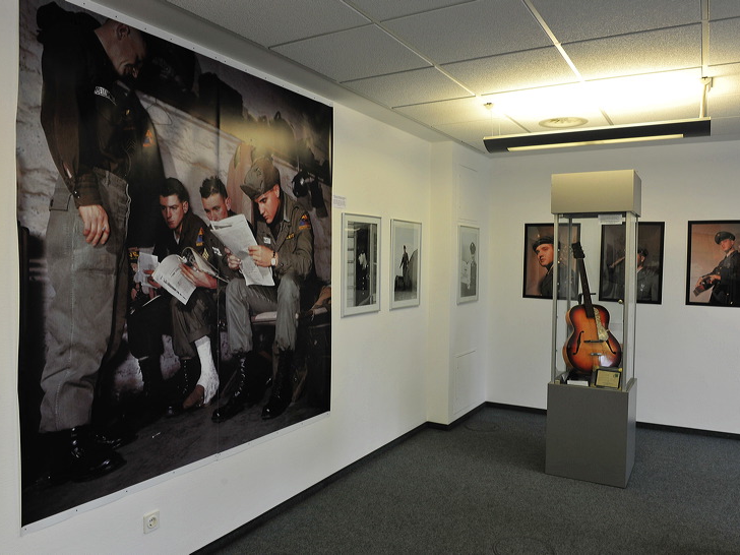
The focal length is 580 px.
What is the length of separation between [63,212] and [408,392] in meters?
3.63

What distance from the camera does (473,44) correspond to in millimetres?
3049

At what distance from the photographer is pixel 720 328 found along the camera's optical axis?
5.61 m

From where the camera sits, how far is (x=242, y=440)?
352 centimetres

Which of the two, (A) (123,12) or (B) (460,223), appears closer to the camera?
(A) (123,12)

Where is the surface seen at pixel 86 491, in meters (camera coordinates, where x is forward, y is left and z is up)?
(2.65, 1.28, -0.97)

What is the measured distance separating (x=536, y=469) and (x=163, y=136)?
12.3 feet

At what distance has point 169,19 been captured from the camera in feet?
9.39

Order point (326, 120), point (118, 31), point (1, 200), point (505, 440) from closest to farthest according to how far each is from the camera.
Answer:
point (1, 200) < point (118, 31) < point (326, 120) < point (505, 440)

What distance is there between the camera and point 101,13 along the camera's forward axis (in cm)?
267

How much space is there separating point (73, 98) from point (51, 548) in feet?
6.40

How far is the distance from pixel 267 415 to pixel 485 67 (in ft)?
8.28

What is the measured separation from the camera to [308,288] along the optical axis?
4.02 metres

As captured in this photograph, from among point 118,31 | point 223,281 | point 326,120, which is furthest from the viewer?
point 326,120

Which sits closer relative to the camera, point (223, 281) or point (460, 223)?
point (223, 281)

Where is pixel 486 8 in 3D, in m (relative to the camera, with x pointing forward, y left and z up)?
(2.61, -0.53, 1.22)

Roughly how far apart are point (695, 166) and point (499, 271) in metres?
2.24

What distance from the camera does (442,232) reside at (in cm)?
573

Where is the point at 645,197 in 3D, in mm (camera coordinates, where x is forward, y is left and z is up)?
(5868, -2821, 815)

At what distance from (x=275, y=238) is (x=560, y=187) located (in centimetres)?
229

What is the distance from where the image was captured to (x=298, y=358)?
12.9ft

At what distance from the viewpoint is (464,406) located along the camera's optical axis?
20.0 ft
